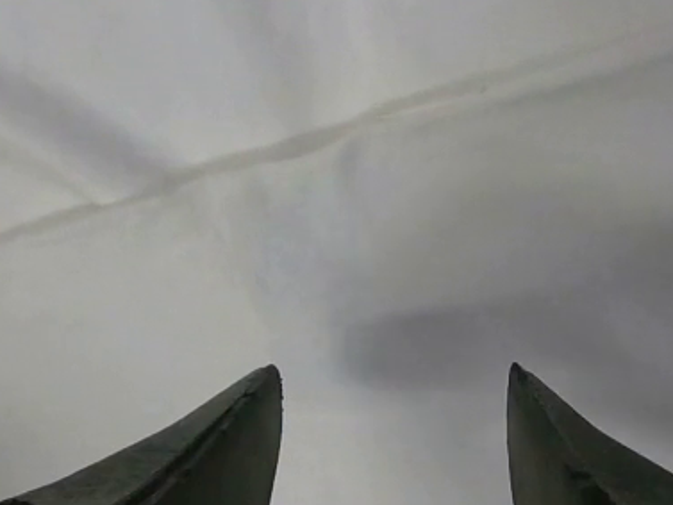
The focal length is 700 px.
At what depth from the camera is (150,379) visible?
0.20m

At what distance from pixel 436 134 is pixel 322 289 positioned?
4.9 cm

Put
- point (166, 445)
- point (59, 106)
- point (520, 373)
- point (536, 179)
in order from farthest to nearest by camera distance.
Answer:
point (59, 106)
point (536, 179)
point (520, 373)
point (166, 445)

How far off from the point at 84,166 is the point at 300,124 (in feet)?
0.20

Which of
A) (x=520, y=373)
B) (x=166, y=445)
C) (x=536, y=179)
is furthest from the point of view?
(x=536, y=179)

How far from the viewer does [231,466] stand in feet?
0.36

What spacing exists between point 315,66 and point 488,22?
41mm

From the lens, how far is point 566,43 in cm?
15.0

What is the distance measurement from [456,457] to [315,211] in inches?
3.02

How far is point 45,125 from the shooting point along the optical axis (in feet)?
0.62

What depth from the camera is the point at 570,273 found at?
164 millimetres

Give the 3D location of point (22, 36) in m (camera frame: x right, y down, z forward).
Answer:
(-0.077, -0.053, 0.186)

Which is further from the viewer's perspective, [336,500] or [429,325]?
[336,500]

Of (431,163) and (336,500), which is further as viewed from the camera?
(336,500)

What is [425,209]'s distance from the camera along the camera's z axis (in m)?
0.17

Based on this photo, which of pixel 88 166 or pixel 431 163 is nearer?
pixel 431 163

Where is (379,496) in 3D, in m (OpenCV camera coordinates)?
(0.012, 0.070, 0.196)

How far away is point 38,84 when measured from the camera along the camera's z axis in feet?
0.62

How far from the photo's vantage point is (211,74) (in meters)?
0.17

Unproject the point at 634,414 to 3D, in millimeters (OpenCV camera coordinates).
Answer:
(76, 41, 169)

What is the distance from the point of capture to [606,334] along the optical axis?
6.52 inches
